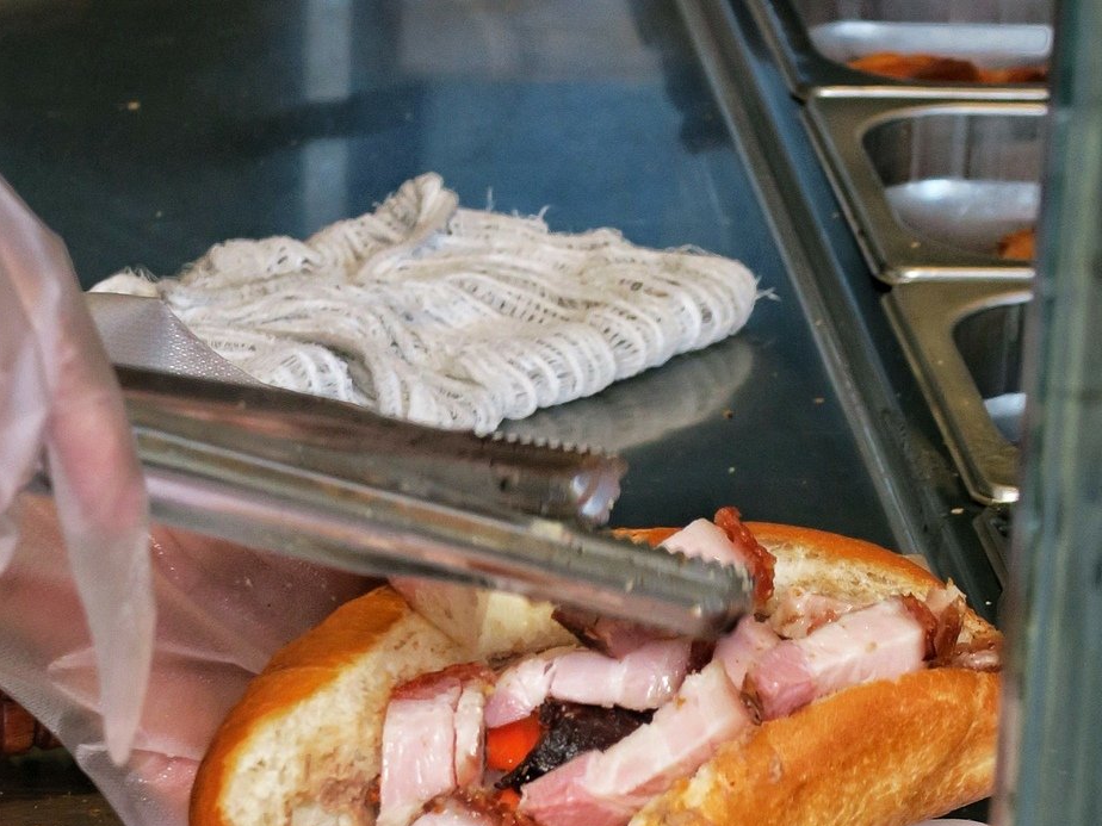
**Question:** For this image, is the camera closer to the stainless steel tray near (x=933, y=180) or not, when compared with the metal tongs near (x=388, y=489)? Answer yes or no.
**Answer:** No.

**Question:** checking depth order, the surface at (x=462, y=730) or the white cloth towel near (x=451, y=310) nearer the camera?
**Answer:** surface at (x=462, y=730)

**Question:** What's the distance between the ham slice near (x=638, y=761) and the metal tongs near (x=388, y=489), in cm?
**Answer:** 14.1

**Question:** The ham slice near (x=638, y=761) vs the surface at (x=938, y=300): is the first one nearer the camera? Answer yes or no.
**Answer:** Yes.

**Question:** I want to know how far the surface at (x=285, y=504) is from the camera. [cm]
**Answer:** 56.2

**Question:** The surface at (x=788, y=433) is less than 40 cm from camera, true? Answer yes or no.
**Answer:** No.

